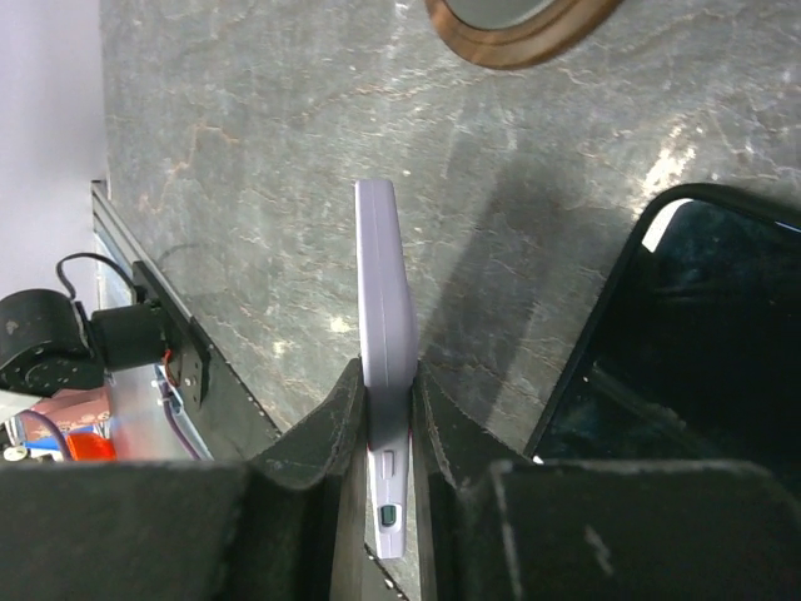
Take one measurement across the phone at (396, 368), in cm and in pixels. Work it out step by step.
True size ≈ 1.3 cm
Endpoints: (362, 370), (416, 367)
Size in the image = √((416 − 362)² + (370 − 367)²) = 54 px
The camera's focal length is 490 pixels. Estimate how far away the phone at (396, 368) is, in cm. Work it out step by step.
Depth = focal length × true size ÷ size in the image = 490 × 1.3 ÷ 54 = 11.8 cm
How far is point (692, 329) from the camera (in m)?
0.134
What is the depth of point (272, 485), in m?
0.040
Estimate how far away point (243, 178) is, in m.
0.339
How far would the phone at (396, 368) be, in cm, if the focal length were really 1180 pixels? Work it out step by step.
Depth = focal length × true size ÷ size in the image = 1180 × 1.3 ÷ 54 = 28.4 cm
